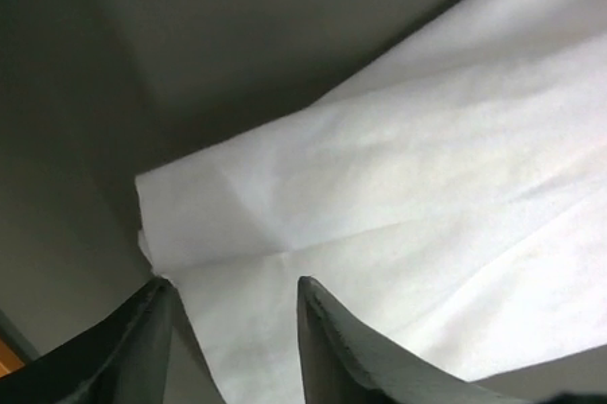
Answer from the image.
(1) How far back from the lens is the white cloth at [462, 190]?
Solution: Somewhere near 14.1 cm.
(2) Does the white cloth at [462, 190] lie on the left-hand or right-hand side of the gripper?
Solution: Right!
